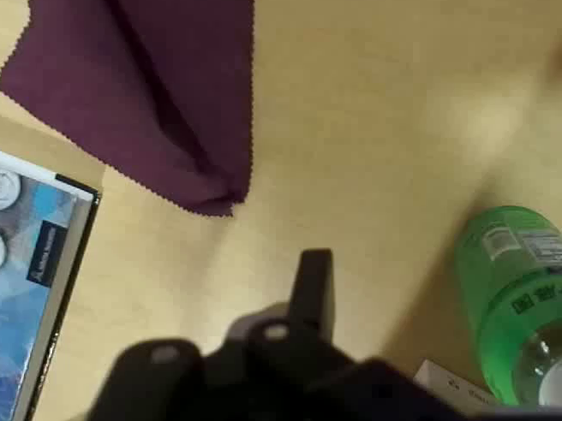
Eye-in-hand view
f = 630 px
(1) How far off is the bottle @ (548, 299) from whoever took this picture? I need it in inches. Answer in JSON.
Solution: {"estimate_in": 9.3}
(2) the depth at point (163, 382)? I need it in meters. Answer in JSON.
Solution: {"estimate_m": 0.104}
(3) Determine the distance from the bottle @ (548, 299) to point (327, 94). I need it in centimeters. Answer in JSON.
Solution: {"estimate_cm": 19.9}
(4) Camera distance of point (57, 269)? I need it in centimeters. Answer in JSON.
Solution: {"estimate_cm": 43.4}
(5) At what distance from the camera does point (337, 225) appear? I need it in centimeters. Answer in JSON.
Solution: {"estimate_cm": 40.2}
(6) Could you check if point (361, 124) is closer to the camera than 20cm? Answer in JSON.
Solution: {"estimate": false}
